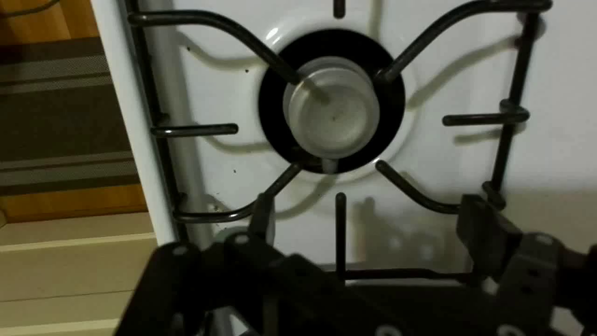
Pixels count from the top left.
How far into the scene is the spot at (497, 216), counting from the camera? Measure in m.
It's roughly 0.132 m from the lens.
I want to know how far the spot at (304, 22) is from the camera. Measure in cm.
I'd say 22.5 cm.
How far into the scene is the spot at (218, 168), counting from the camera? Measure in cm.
Estimated at 26.9 cm.
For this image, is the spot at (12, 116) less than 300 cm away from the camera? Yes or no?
Yes.
